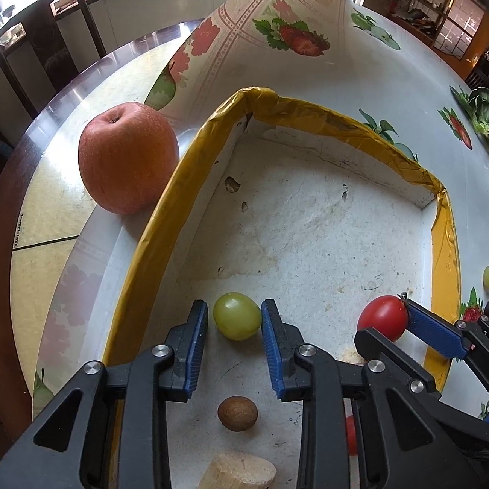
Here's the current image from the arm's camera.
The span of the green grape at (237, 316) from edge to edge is 2.6 cm.
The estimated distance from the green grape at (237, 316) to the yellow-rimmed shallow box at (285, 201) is 8.6 cm.
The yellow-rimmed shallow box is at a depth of 15.4 cm.
